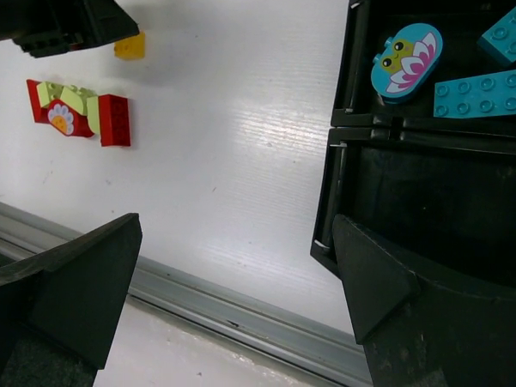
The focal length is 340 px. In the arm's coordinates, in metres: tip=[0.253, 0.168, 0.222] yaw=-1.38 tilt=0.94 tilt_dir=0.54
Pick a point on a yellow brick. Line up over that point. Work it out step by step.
Yellow brick: pixel (130, 48)
Where the gripper would land: (324, 198)
Offset right in the picture ≈ -0.239 m
Offset up in the picture ≈ 0.177 m
Picture right, in the arm's axes = (cos(yaw), sin(yaw)) = (cos(-1.38), sin(-1.38)) = (0.190, -0.982)
Picture up, in the arm's axes = (-sin(yaw), cos(yaw)) = (0.982, 0.190)
Move = offset right × picture right + offset up × picture up = -0.239 × (0.190, -0.982) + 0.177 × (0.982, 0.190) = (0.128, 0.268) m
New position = tip + move = (0.253, 0.168) + (0.128, 0.268) = (0.381, 0.436) m
Distance to move = √(0.128² + 0.268²) = 0.297 m
Lined up to begin with (within 0.02 m)? 0.297 ≥ 0.02, so no
